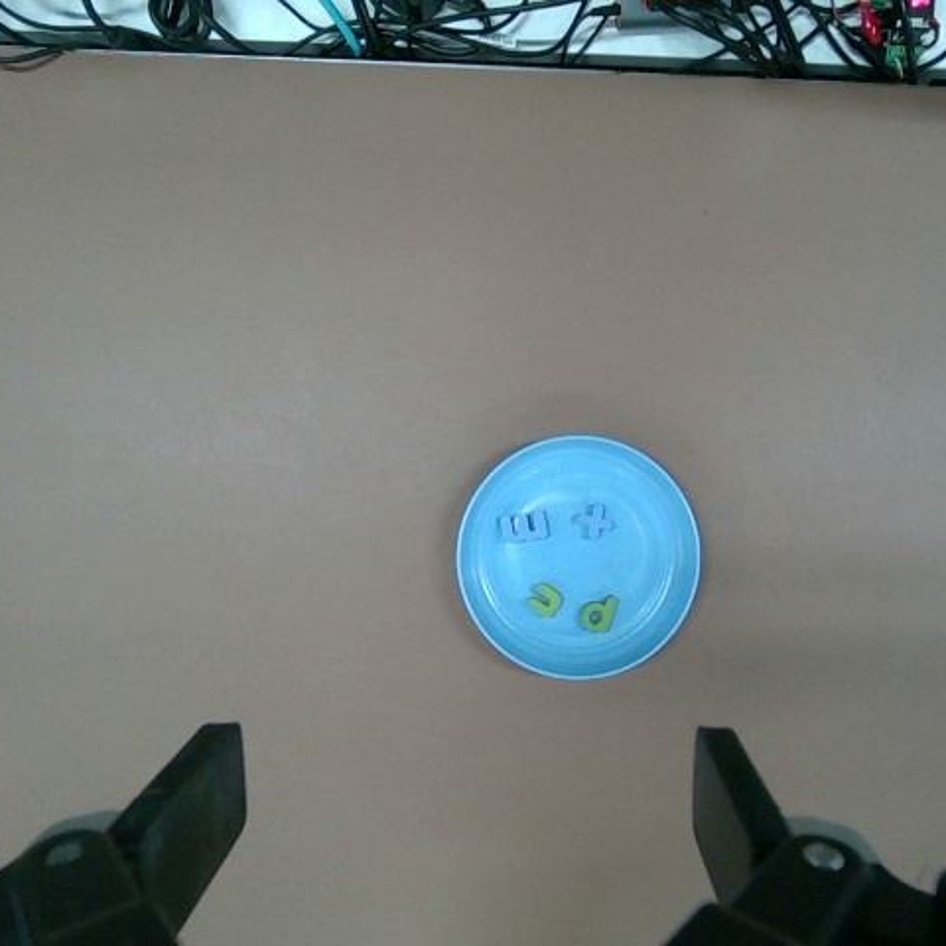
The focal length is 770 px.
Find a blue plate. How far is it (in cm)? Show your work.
Location: (582, 558)
Endpoints: (456, 557), (700, 557)
Span in the image = 700 - 456 = 244 px
Real span ≈ 20.1 cm
Depth = focal length × real span / span in the image = 770 × 20.1 / 244 = 63.4 cm
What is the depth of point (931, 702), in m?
0.658
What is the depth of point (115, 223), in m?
0.646
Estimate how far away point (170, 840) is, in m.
0.120
